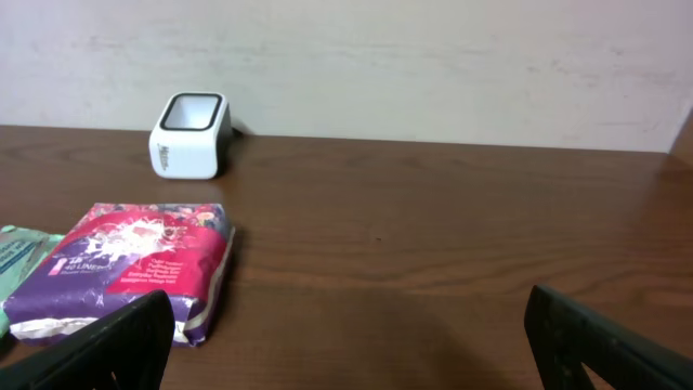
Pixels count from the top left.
Q1. Is the teal packet located at 27,244 on the gripper's right or left side?
A1. left

